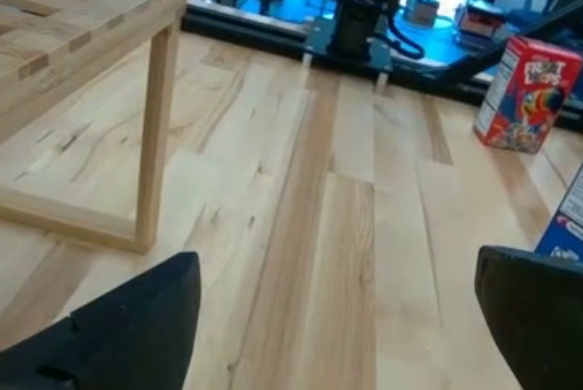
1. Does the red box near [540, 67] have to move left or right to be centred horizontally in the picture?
left
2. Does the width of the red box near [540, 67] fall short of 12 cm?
yes
